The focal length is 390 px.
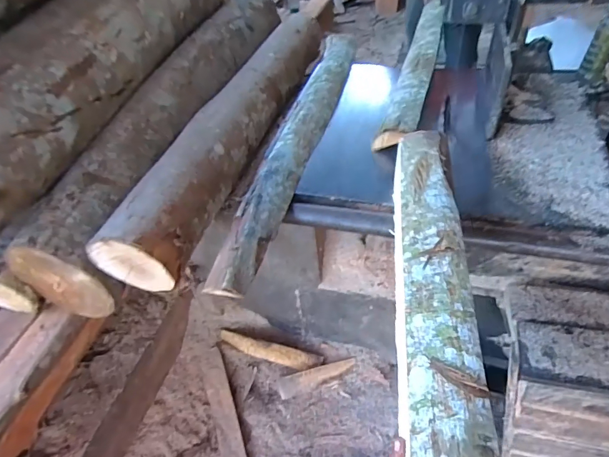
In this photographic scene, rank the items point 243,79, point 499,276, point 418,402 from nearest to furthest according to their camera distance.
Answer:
point 418,402 < point 499,276 < point 243,79

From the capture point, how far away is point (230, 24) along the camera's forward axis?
4.331 ft

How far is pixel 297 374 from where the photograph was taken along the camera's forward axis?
1.282m

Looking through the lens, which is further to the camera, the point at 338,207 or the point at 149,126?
the point at 149,126

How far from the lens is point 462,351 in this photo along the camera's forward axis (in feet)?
1.520

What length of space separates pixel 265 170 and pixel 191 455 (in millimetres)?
903

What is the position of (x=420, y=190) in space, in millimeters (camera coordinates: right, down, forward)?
(198, -63, 660)

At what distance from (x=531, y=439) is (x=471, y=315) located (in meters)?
0.683

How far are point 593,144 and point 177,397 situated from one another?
4.367 feet

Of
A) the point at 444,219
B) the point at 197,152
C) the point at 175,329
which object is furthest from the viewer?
the point at 175,329

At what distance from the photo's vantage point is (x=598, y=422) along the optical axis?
797 mm

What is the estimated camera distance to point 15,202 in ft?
2.436

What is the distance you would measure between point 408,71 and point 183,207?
0.722 m

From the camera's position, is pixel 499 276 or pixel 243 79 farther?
pixel 243 79

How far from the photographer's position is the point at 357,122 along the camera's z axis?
105.6cm

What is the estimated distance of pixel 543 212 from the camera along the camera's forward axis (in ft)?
2.476

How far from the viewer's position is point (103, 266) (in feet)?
2.626

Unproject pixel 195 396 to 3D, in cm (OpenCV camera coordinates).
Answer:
(-34.9, 54.4, 124.5)

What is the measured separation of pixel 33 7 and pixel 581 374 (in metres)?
1.408

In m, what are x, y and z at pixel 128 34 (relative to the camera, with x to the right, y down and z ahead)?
(-0.405, -0.445, 0.950)

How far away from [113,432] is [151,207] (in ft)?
2.127

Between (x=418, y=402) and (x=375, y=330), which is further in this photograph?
(x=375, y=330)

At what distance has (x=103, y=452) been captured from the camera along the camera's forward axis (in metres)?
0.985
